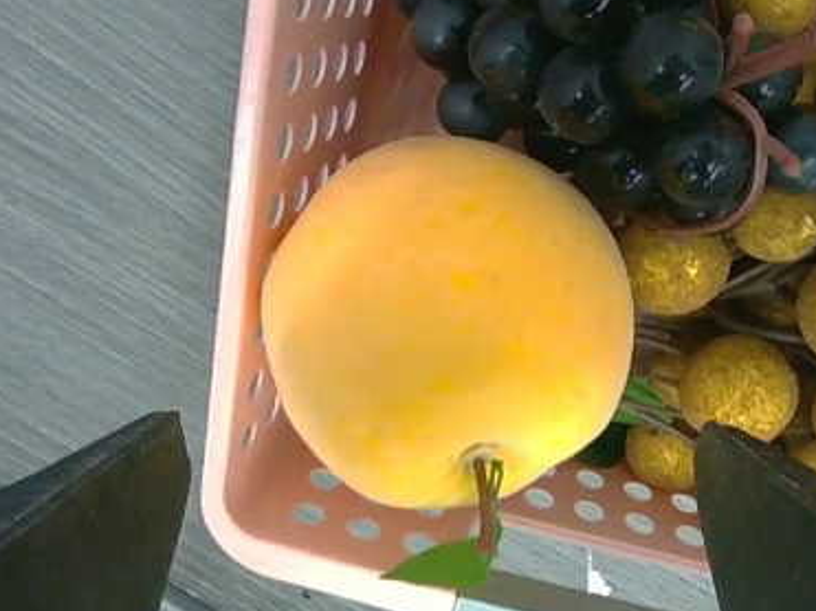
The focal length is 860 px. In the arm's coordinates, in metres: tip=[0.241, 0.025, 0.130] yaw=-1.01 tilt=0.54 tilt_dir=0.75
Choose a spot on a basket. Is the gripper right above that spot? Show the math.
Basket: at (335, 86)
Where the gripper would land: (448, 402)
Error right in the picture ≈ -0.036 m
Error up in the picture ≈ 0.053 m
Picture right, in the arm's axes = (cos(yaw), sin(yaw)) = (cos(-1.01), sin(-1.01)) = (0.532, -0.847)
Picture up, in the arm's axes = (-sin(yaw), cos(yaw)) = (0.847, 0.532)
Move = error right × picture right + error up × picture up = -0.036 × (0.532, -0.847) + 0.053 × (0.847, 0.532) = (0.026, 0.059) m
New position = tip + move = (0.241, 0.025) + (0.026, 0.059) = (0.267, 0.084) m
Length of the move = √(0.026² + 0.059²) = 0.064 m
Lined up (within 0.02 m)? 0.064 ≥ 0.02, so no
